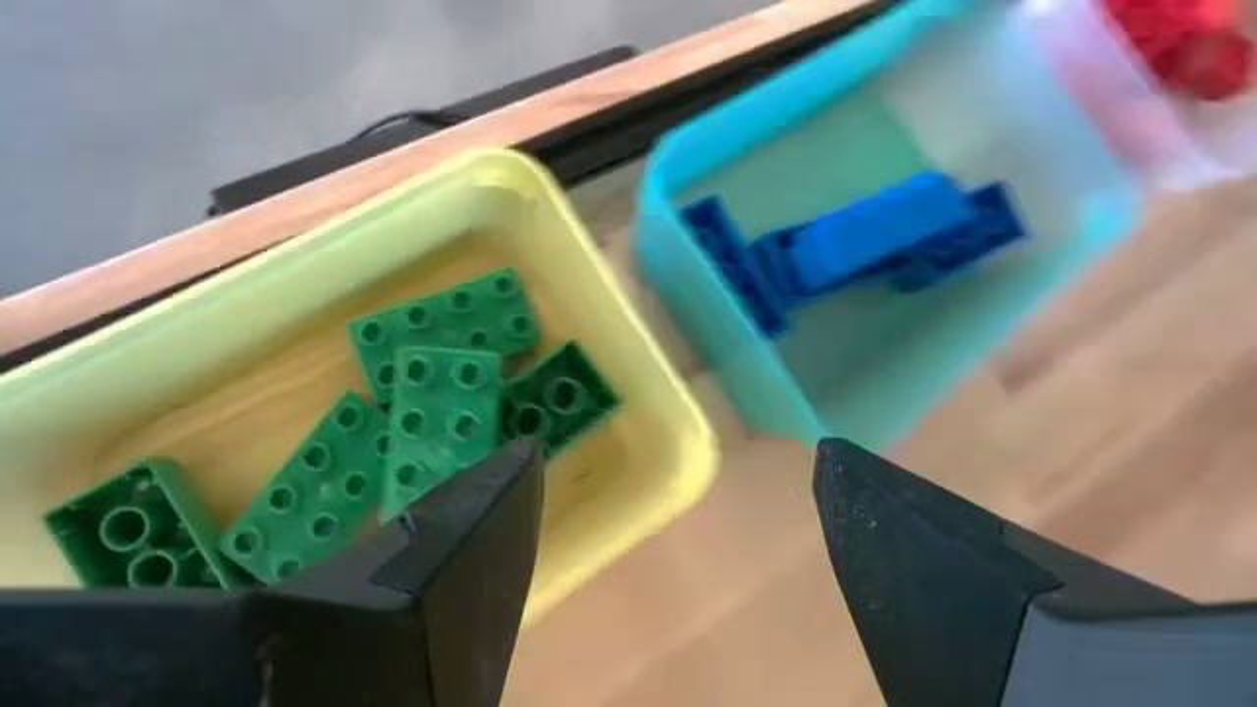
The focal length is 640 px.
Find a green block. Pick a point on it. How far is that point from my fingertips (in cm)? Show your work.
Where the fingertips would meet: pixel (692, 471), depth ≈ 11.0 cm
Green block: pixel (299, 523), depth ≈ 20.2 cm
Forward = object depth − fingertip depth = 20.2 − 11.0 = 9.2 cm
Right of the fingertips ≈ -11.6 cm
Down from the fingertips ≈ 3.3 cm
Straight-line distance = √(forward² + right² + down²) = √(9.2² + (-11.6)² + 3.3²) = 15.2 cm
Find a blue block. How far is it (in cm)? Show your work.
Location: (710, 218)
Opposite edges: (697, 202), (780, 333)
Size in pixels = √((780 − 697)² + (333 − 202)²) = 155 px
Physical size ≈ 6.3 cm
Depth = focal length × physical size ÷ size in pixels = 640 × 6.3 ÷ 155 = 26.0 cm
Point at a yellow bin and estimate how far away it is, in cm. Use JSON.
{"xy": [203, 383], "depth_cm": 21.7}
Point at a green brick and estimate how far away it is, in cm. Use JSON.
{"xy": [138, 529], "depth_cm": 19.6}
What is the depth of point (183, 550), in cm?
19.5
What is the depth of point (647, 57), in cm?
28.5
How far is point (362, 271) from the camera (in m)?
0.221
